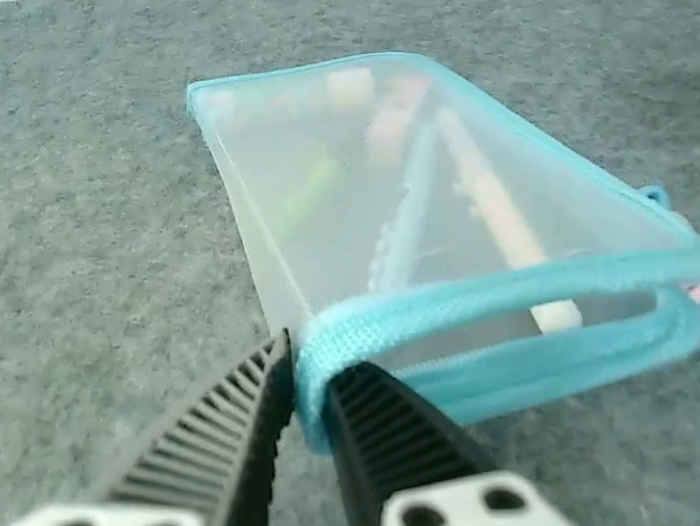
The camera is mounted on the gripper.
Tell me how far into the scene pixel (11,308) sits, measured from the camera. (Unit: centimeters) 22.5 cm or so.
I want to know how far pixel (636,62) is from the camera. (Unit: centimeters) Approximately 28.0 cm.
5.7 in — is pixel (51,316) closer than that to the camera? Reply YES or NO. NO.
